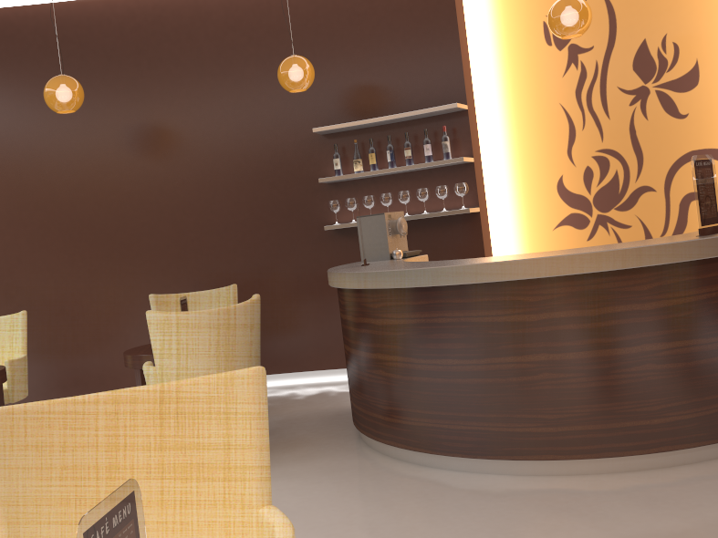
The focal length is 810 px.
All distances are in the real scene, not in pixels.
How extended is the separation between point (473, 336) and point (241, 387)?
2.30 meters

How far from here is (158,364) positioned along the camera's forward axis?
469cm

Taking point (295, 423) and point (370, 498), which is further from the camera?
point (295, 423)

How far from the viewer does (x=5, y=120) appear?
290 inches

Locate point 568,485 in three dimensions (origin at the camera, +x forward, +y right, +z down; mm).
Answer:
(3973, 1003, 1037)

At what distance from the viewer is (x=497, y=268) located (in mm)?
4051

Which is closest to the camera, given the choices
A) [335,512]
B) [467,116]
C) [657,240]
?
[335,512]

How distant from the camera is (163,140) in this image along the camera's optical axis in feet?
24.5

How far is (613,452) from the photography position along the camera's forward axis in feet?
13.3

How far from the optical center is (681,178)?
6.61m

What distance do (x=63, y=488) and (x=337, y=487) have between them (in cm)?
244

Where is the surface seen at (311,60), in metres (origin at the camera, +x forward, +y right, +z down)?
(7.28, -0.43, -1.89)

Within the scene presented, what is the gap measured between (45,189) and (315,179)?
254cm

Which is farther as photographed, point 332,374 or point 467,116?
point 332,374

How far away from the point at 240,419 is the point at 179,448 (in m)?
0.21

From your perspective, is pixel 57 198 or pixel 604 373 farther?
pixel 57 198

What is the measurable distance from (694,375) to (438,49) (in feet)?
12.6

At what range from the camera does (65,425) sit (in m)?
2.07

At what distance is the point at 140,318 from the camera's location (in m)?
7.55

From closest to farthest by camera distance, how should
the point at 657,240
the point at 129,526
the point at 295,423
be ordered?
the point at 129,526 < the point at 657,240 < the point at 295,423

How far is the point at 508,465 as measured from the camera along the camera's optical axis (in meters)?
4.21

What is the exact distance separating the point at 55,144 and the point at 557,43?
4667 mm

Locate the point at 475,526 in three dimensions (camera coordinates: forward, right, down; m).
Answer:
(3.57, 0.50, 1.11)
